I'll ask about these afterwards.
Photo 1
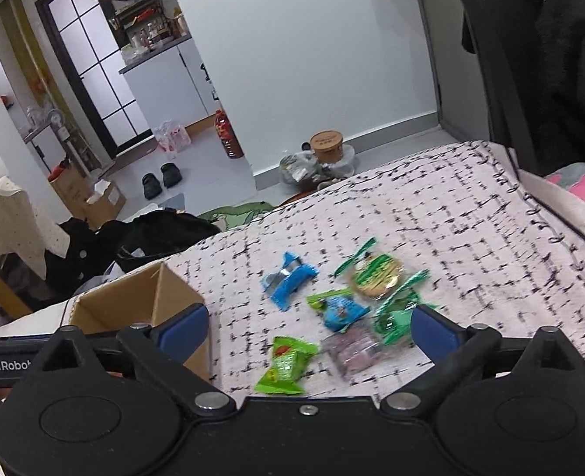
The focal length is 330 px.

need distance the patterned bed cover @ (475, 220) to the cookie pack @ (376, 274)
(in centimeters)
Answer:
roughly 13.5 centimetres
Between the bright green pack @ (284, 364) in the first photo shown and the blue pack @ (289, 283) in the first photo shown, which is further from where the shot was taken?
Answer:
Probably the blue pack.
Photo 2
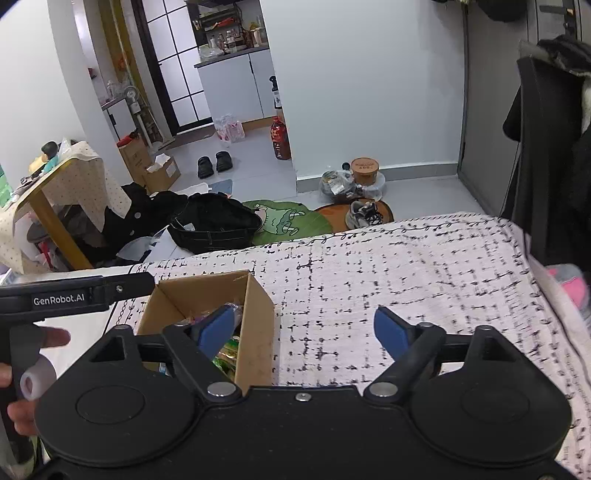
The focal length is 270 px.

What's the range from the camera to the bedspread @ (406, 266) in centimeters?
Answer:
I'd estimate 39.6 centimetres.
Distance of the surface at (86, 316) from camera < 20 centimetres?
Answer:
no
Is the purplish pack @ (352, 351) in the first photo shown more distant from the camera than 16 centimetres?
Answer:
yes
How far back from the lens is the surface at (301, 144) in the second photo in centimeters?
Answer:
134.0 centimetres or so.
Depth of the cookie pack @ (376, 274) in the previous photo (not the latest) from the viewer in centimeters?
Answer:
Looks like 31.3 centimetres.
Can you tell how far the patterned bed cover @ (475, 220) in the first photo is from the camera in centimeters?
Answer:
It's roughly 32.6 centimetres from the lens.
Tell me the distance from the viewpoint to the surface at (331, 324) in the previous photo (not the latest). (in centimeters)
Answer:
28.7 centimetres or so.
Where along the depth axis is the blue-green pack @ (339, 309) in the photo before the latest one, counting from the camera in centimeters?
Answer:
29.3 centimetres.
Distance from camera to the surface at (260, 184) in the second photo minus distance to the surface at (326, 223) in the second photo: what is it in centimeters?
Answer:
38.5 centimetres farther.
